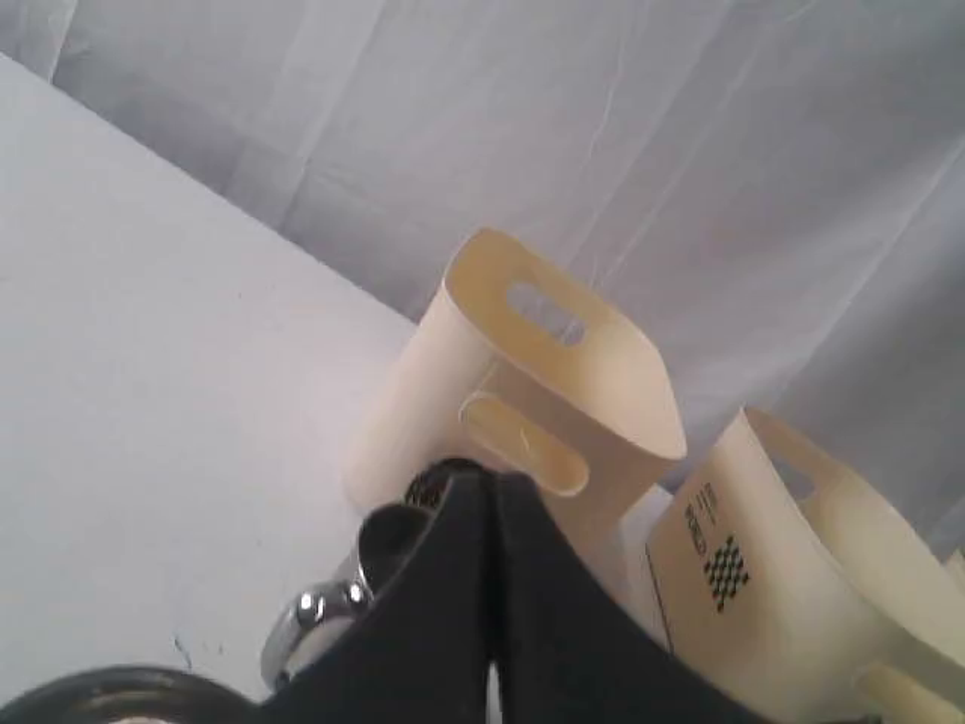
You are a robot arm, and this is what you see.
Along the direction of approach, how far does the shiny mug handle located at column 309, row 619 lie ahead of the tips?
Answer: 132 millimeters
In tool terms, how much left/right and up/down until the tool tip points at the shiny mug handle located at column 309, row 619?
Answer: 68 millimeters left and 136 millimeters down
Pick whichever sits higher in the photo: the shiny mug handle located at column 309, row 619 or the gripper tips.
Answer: the gripper tips
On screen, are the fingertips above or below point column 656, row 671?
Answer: above
